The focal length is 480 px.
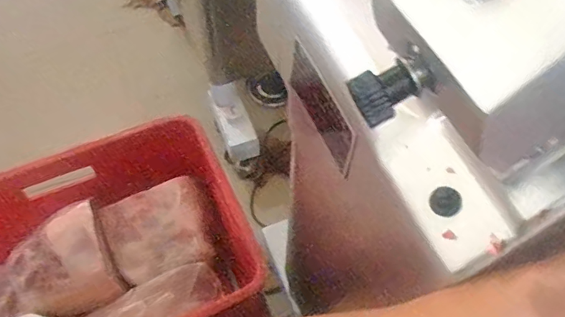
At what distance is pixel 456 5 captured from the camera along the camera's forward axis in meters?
0.163

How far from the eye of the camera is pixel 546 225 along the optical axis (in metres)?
0.288

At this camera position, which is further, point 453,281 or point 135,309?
point 135,309

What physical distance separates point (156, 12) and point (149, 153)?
3.802 feet

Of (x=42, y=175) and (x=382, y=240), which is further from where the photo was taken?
(x=42, y=175)

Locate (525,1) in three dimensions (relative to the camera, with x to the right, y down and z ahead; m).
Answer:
(0.075, -0.049, 0.150)

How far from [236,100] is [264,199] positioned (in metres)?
0.303

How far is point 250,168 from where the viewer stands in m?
1.439

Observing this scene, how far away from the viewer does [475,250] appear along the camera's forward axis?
312 millimetres

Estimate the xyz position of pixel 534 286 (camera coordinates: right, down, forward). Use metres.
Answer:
(0.150, 0.076, 0.289)

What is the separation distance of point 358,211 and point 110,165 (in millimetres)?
460

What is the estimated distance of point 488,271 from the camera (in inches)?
12.25

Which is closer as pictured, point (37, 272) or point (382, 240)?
point (382, 240)

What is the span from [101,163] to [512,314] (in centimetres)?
75.3

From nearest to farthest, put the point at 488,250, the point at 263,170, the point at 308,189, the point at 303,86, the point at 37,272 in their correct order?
the point at 488,250, the point at 303,86, the point at 308,189, the point at 37,272, the point at 263,170

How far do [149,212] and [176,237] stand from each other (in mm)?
67

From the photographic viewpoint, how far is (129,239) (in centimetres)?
87.6

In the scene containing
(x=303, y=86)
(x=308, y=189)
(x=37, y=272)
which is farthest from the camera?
(x=37, y=272)

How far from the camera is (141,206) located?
881 mm

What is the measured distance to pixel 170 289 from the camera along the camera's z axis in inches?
32.89

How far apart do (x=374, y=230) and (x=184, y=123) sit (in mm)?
385

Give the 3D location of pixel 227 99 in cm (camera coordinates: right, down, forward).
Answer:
(-15.3, -16.4, 135.1)

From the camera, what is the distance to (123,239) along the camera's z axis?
0.876 m
